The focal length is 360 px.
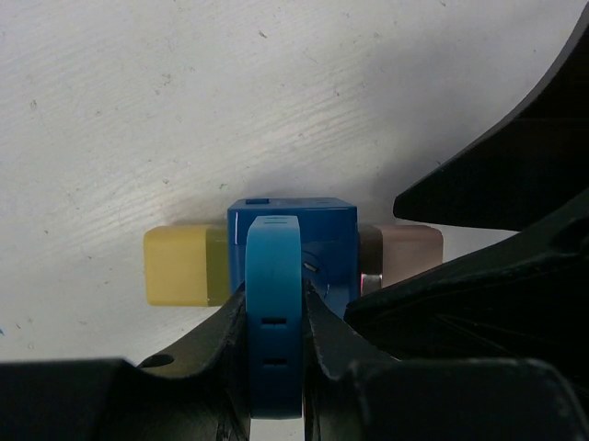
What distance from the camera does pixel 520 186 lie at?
166 mm

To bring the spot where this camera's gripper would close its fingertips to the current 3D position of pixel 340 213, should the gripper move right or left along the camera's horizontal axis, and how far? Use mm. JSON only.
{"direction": "right", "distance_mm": 26}

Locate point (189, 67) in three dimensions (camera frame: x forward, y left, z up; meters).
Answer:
(0.201, 0.063, 0.088)

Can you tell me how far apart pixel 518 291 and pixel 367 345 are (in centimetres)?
4.0

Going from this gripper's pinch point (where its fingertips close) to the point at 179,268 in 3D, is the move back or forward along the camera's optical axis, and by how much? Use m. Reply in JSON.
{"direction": "forward", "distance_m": 0.032}

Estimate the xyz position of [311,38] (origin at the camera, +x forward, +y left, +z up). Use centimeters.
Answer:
(20.5, -0.6, 10.7)

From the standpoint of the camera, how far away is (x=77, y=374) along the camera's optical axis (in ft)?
0.110

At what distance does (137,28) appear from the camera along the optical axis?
19.7 centimetres

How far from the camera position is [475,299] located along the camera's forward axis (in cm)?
9.5

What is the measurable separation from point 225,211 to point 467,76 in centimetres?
16.7

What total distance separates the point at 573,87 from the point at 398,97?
91 millimetres

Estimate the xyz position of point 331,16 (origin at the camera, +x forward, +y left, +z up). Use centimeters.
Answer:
(20.4, -1.8, 11.9)

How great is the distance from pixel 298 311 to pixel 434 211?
11.7 cm

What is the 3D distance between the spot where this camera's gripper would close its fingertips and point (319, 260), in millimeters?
22

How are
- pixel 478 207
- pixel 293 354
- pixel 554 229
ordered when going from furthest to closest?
pixel 478 207, pixel 293 354, pixel 554 229

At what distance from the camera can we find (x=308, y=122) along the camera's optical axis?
0.211 meters

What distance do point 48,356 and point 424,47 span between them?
29.3 centimetres

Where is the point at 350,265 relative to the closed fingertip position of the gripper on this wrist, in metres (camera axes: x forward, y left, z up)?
(0.013, -0.030, 0.006)

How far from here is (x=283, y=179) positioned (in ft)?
0.702

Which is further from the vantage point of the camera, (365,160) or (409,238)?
(365,160)

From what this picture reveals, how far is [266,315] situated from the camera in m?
0.102

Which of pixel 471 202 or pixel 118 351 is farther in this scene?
pixel 118 351

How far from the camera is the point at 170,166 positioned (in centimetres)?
20.8

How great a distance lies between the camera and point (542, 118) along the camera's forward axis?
0.149 metres

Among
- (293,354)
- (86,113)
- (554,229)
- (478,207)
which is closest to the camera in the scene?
(554,229)

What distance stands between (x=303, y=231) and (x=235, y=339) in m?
0.074
